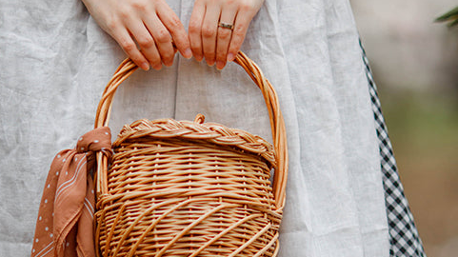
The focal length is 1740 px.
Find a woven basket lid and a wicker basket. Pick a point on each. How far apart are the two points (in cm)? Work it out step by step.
Woven basket lid: pixel (196, 135), depth ≈ 172.7 cm
Wicker basket: pixel (189, 203), depth ≈ 170.3 cm
Gap in the image plane ≈ 6.8 cm
Depth gap = 172.7 − 170.3 = 2.4 cm
Straight-line distance = √(gap in the image plane² + depth gap²) = √(6.8² + 2.4²) = 7.2 cm
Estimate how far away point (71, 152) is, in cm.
180.6
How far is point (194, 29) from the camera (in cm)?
181.7
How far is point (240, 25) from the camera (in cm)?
181.6
